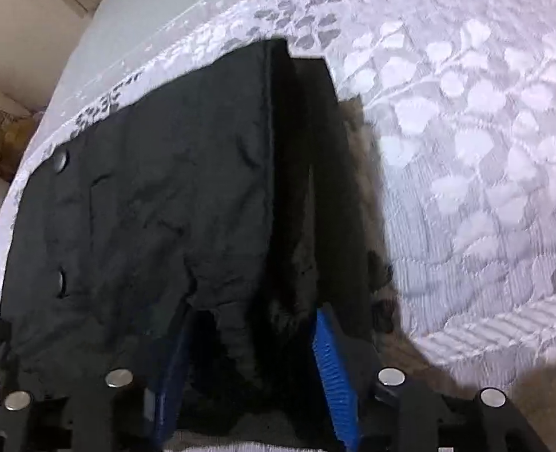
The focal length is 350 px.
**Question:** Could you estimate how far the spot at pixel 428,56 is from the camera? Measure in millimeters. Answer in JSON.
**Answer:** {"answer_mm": 208}

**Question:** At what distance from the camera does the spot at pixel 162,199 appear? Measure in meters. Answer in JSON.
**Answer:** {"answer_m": 0.153}

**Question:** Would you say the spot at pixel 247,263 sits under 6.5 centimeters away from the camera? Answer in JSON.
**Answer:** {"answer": false}

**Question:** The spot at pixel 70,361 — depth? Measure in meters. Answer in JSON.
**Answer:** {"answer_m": 0.163}

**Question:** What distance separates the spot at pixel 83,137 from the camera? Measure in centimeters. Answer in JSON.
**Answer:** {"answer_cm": 20.6}

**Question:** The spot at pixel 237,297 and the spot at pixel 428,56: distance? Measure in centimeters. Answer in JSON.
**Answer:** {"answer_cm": 20.5}

